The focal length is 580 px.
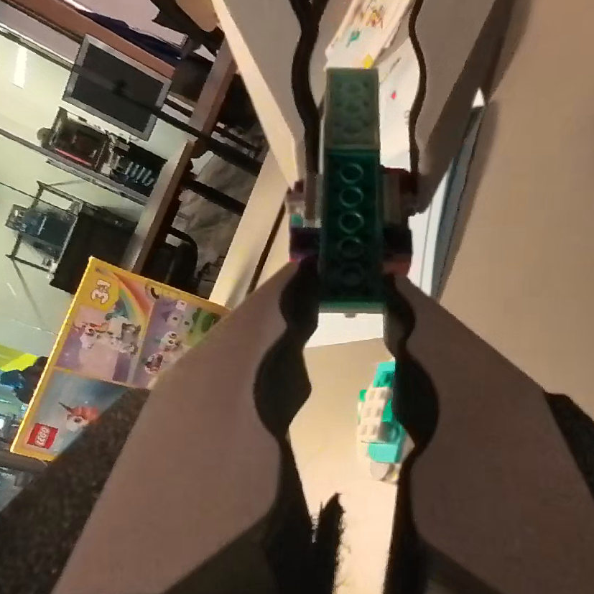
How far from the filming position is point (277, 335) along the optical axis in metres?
0.11

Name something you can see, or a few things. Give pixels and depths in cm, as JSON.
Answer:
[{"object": "instruction booklet", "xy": [379, 5], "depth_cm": 54.1}, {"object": "yellow set box", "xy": [114, 363], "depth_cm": 56.3}, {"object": "Lego assembly", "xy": [352, 214], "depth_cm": 14.9}]

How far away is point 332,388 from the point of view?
0.34m

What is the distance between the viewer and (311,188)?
0.510 ft

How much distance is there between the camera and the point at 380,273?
14.0 centimetres

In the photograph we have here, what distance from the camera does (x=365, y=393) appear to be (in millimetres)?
265

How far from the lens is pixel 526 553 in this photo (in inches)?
2.57

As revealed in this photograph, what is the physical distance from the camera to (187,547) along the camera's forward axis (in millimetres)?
69
